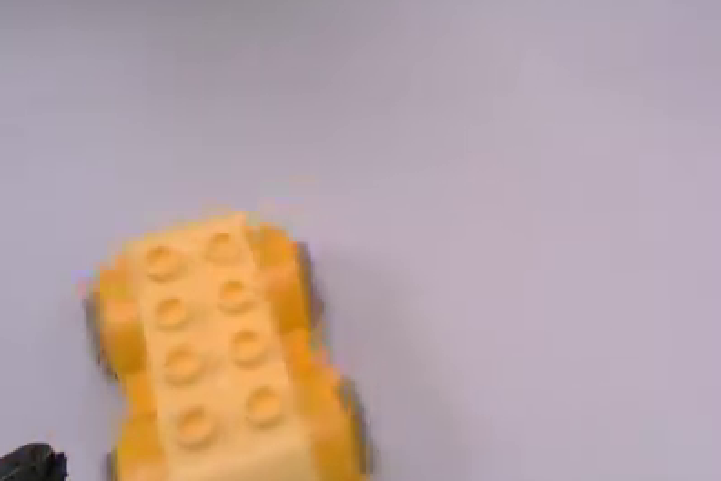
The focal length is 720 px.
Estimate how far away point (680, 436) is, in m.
0.21
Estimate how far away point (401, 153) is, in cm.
27.5
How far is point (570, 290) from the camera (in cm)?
24.0
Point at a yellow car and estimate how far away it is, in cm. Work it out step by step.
Location: (243, 456)
Opposite edges: (122, 426), (325, 357)
Apparent size = sqrt((325 - 122)^2 + (426 - 357)^2) = 214 px
Actual size ≈ 5.3 cm
Distance = focal length * actual size / apparent size = 720 * 5.3 / 214 = 17.8 cm
